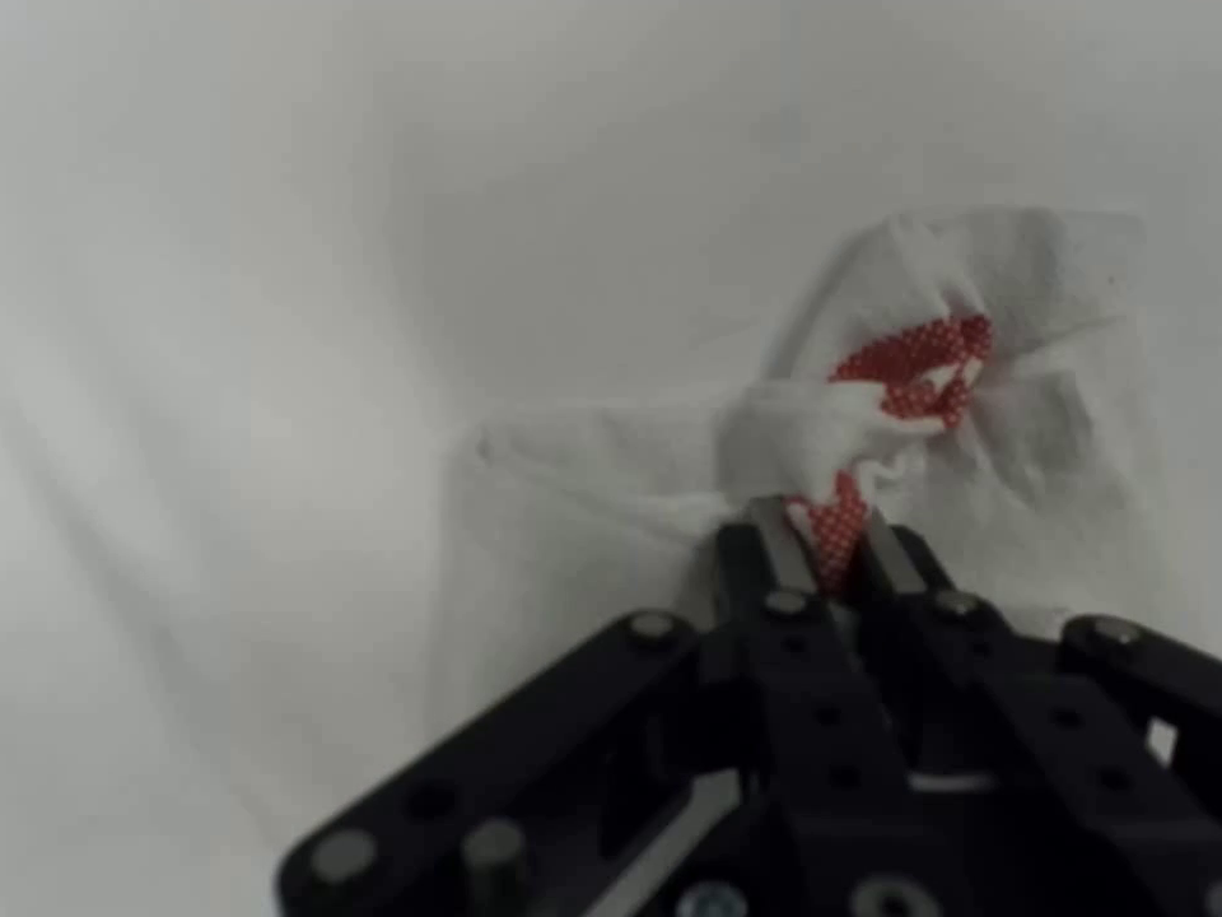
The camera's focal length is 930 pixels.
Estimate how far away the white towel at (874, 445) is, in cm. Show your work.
Actual size ≈ 13.2 cm
Edge pixels: (450, 499), (1146, 412)
Size in the image = √((1146 - 450)² + (499 - 412)²) = 701 px
Depth = focal length × actual size / size in the image = 930 × 13.2 / 701 = 17.5 cm
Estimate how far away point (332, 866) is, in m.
0.081
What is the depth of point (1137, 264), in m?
0.170
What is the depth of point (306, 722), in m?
0.194
